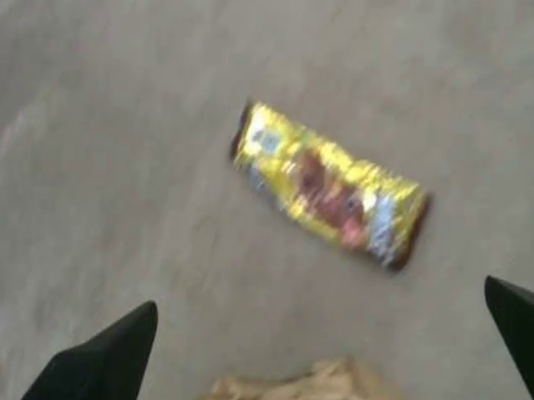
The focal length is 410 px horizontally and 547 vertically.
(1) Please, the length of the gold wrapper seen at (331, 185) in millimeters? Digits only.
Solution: 204
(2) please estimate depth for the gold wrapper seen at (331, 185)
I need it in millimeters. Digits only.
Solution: 421
